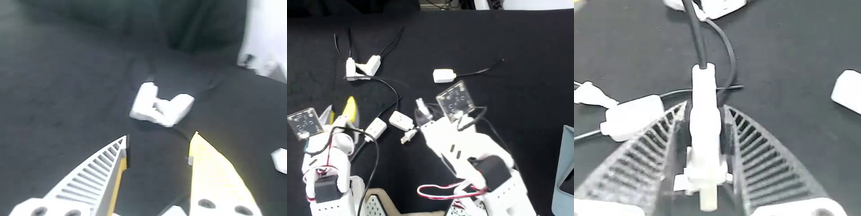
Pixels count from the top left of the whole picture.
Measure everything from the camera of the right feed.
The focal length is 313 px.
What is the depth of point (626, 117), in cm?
27.7
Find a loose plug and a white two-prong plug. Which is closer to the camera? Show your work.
Loose plug: pixel (583, 93), depth ≈ 30.1 cm
White two-prong plug: pixel (701, 130), depth ≈ 11.8 cm
Comparison: 11.8 < 30.1
Closer to the camera: white two-prong plug
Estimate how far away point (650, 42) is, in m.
0.345
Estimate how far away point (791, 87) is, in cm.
30.7
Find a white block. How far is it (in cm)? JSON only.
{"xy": [631, 116], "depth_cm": 27.8}
